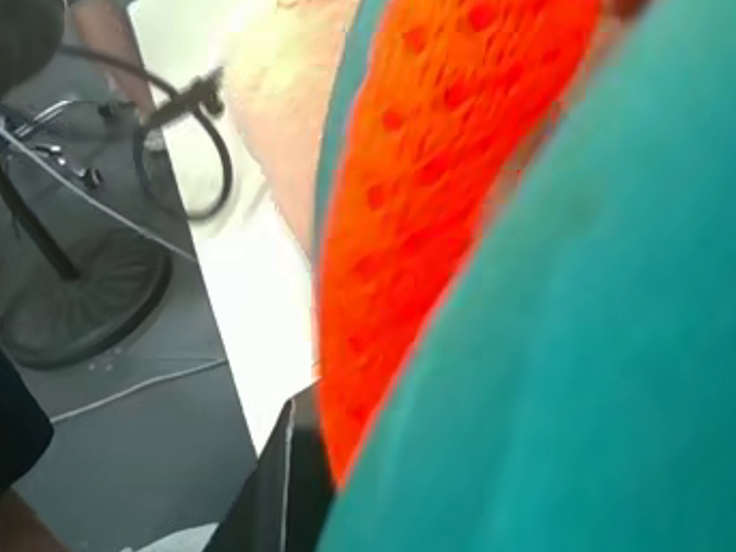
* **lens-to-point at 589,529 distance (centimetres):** 5
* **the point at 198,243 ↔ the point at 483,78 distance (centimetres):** 36
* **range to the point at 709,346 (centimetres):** 5
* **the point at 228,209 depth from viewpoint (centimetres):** 44
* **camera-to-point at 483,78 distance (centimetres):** 7
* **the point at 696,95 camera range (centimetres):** 5
